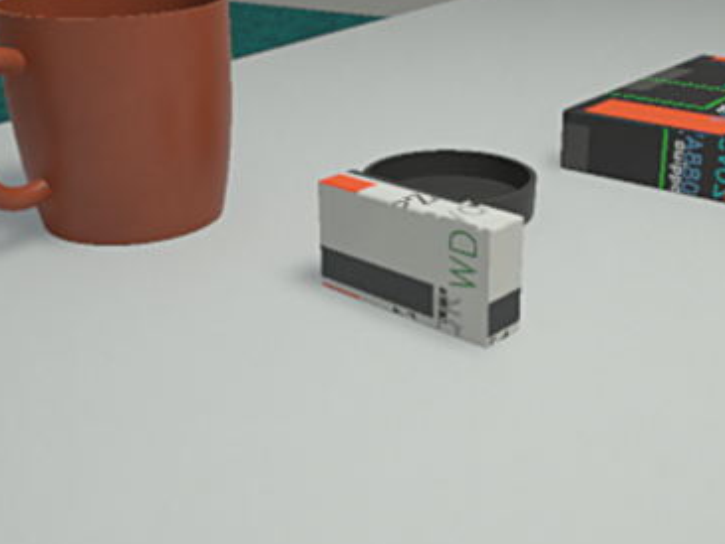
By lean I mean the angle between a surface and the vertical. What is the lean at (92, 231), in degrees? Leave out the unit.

12

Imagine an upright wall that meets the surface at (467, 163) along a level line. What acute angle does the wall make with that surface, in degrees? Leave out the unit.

2

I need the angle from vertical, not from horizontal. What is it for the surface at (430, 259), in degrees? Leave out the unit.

0

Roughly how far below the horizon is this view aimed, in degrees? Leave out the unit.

23

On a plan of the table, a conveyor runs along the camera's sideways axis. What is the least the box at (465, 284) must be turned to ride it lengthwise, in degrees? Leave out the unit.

44

